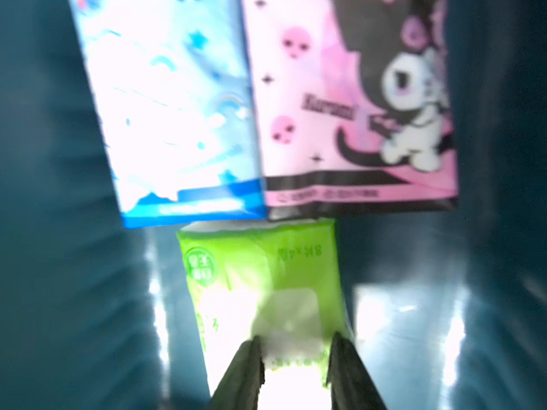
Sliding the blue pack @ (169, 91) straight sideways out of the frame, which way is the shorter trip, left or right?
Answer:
left
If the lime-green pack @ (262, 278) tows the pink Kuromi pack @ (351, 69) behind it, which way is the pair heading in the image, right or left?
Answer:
left
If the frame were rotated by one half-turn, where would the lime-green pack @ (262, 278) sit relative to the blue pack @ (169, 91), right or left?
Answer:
left
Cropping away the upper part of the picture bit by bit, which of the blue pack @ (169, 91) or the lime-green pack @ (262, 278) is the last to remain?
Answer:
the lime-green pack
